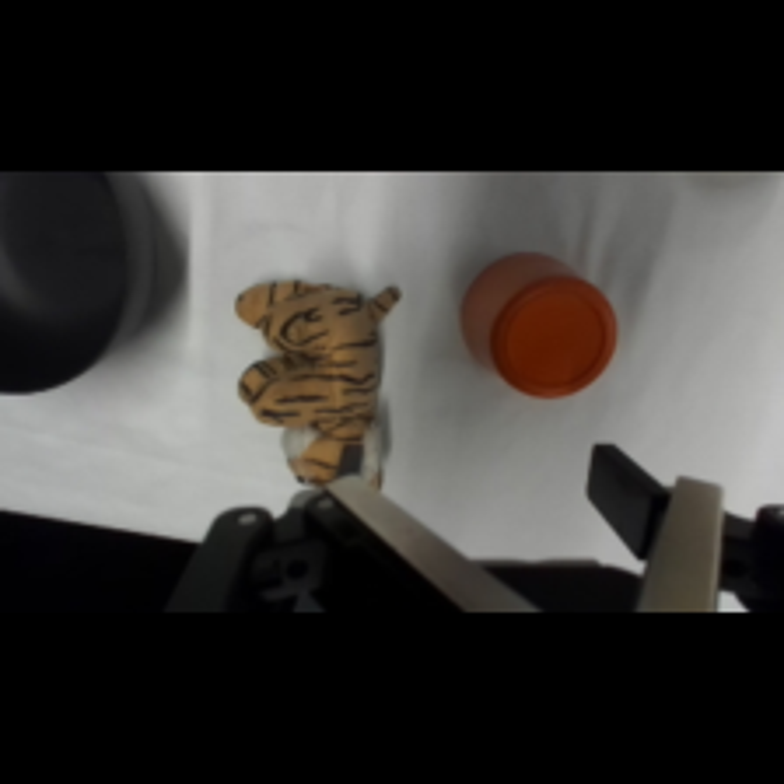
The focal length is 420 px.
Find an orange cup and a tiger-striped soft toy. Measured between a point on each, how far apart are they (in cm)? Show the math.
Orange cup: pixel (530, 320), depth ≈ 19.3 cm
Tiger-striped soft toy: pixel (323, 386), depth ≈ 23.3 cm
Difference in the image plane ≈ 10.5 cm
Depth difference = 23.3 − 19.3 = 4.0 cm
Distance = √(difference in the image plane² + depth difference²) = √(10.5² + 4.0²) = 11.2 cm
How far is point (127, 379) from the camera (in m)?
0.311
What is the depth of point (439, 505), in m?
0.317
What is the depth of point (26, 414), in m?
0.328
